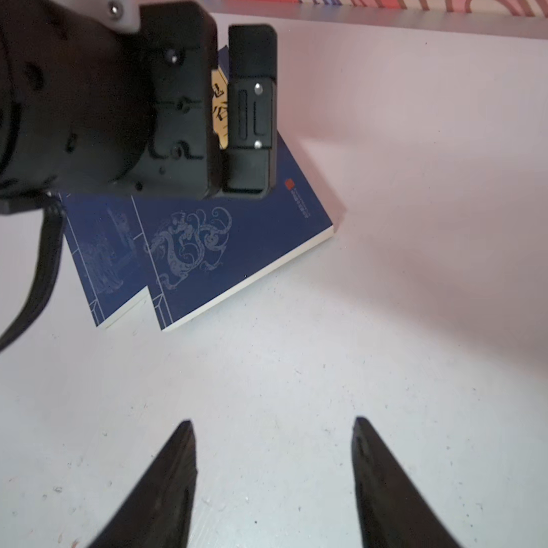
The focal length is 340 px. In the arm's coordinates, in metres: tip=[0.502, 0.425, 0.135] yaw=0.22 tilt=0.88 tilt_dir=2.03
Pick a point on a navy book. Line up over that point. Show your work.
Navy book: at (187, 249)
Going straight down, the gripper lands at: (334, 414)
Error right in the image ≈ -0.097 m
Error up in the image ≈ 0.099 m
Image right, in the arm's axes = (cos(yaw), sin(yaw)) = (cos(0.22), sin(0.22)) = (0.976, 0.218)
Image up, in the arm's axes = (-sin(yaw), cos(yaw)) = (-0.218, 0.976)
Move = error right * image right + error up * image up = -0.097 * (0.976, 0.218) + 0.099 * (-0.218, 0.976) = (-0.116, 0.075) m
Goal = tip + move = (0.502, 0.425) + (-0.116, 0.075) = (0.386, 0.500) m
Length of the move = sqrt((-0.116)^2 + 0.075^2) = 0.138 m
Lined up to begin with (within 0.02 m)? 0.138 >= 0.02, so no
